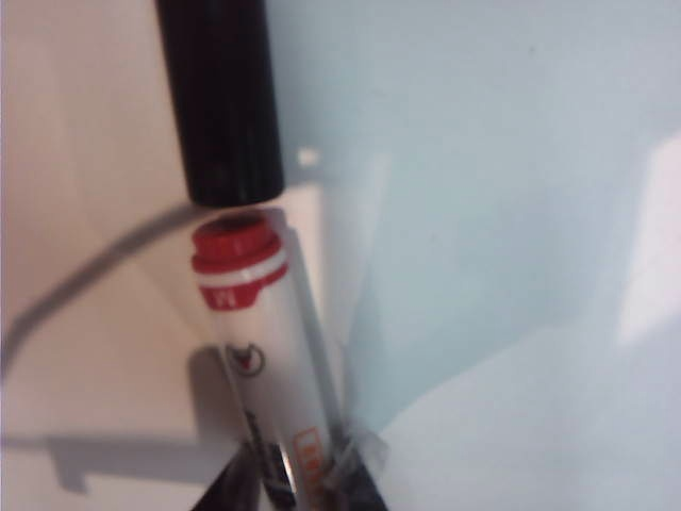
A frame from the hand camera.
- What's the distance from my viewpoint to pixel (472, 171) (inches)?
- approx. 3.2 in
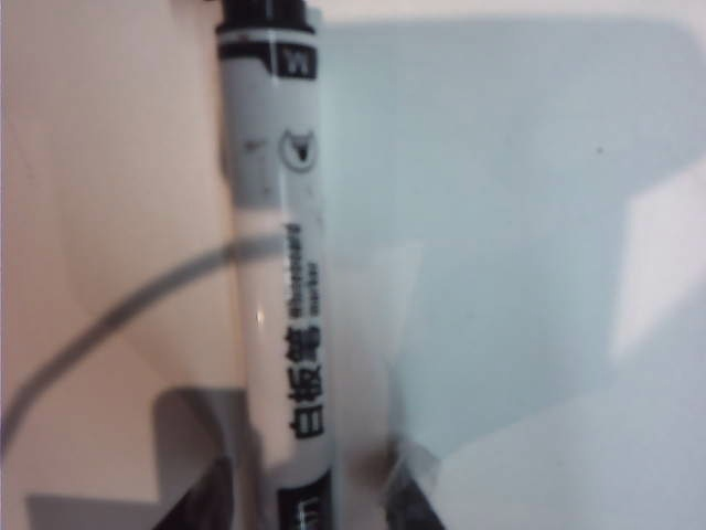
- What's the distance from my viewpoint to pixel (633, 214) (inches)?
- approx. 3.3 in
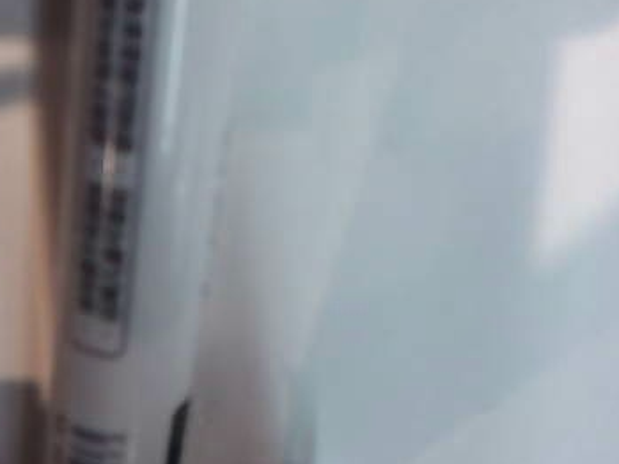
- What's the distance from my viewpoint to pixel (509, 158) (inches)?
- approx. 3.4 in
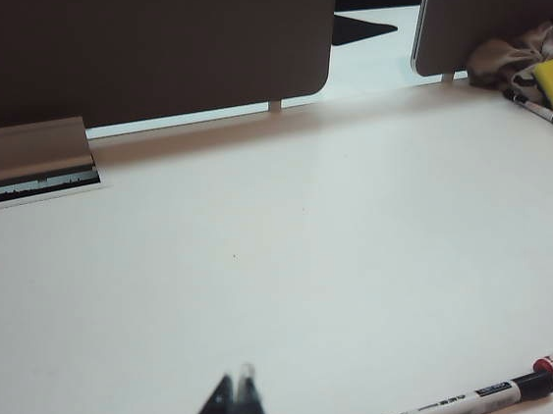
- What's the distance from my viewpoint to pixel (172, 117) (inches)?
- approx. 30.5 in
